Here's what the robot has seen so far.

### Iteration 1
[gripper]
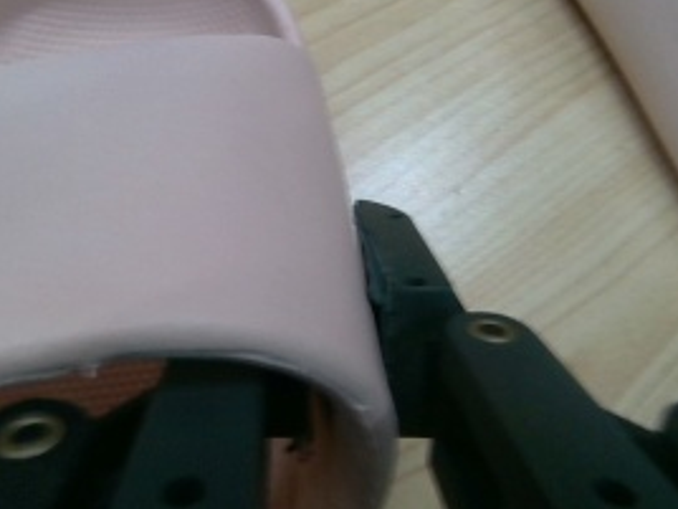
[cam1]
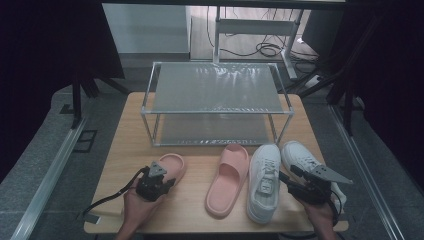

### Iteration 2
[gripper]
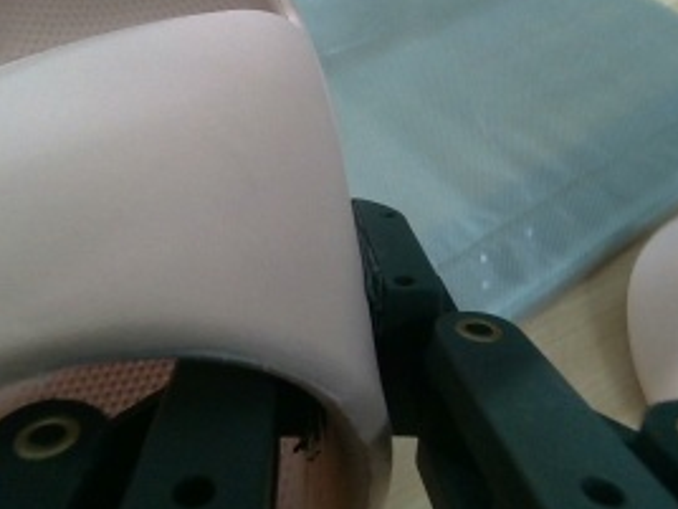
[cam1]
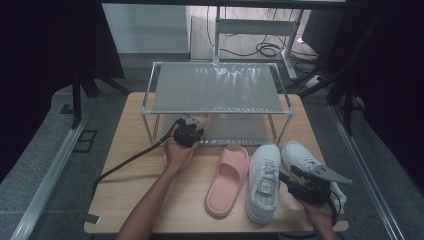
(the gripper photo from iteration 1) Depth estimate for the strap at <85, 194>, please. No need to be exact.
0.07 m
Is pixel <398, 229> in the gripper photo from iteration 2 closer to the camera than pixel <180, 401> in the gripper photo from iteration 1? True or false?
false
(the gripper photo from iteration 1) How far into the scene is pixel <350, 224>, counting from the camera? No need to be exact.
0.09 m
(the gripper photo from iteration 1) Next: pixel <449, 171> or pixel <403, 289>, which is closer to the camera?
pixel <403, 289>
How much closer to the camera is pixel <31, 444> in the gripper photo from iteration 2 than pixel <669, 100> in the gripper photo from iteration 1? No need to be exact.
0.11 m
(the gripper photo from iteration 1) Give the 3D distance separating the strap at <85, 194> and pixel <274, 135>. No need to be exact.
0.03 m
